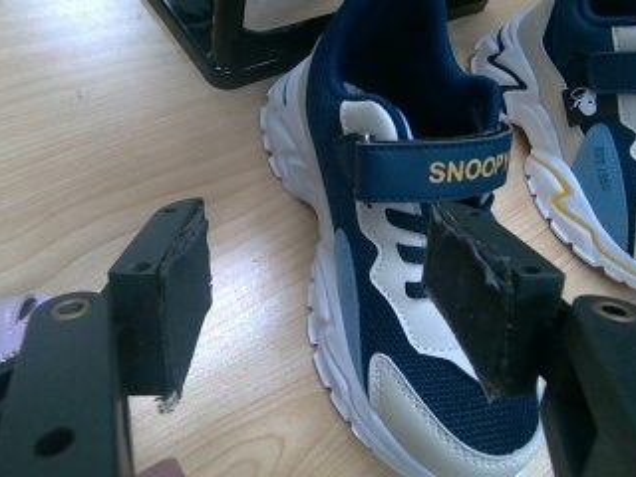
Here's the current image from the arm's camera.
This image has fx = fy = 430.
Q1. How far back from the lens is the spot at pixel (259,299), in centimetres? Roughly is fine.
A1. I'd estimate 20 cm.

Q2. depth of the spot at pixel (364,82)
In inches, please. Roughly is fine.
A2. About 8 in from the camera.

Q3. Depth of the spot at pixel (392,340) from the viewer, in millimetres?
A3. It's about 162 mm away.

